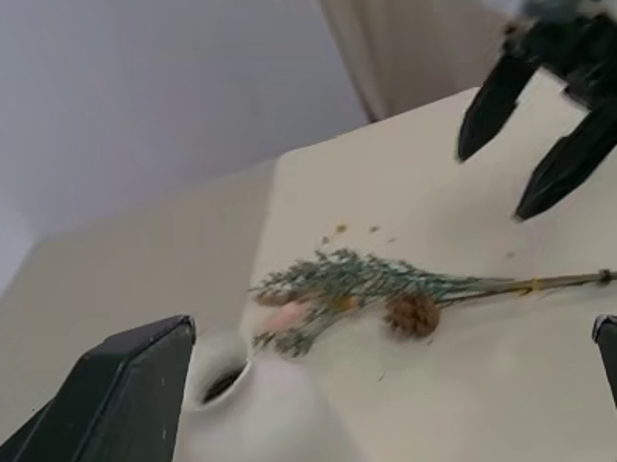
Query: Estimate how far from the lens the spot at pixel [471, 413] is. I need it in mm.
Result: About 368 millimeters.
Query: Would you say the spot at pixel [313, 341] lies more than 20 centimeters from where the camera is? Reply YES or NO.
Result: YES.
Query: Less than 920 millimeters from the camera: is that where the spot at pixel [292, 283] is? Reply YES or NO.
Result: YES.
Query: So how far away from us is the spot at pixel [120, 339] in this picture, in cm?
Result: About 8.8 centimeters.
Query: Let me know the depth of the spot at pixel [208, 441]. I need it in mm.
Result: About 282 millimeters.
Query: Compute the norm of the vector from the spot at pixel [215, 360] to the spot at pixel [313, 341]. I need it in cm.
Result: About 19.4 centimeters.
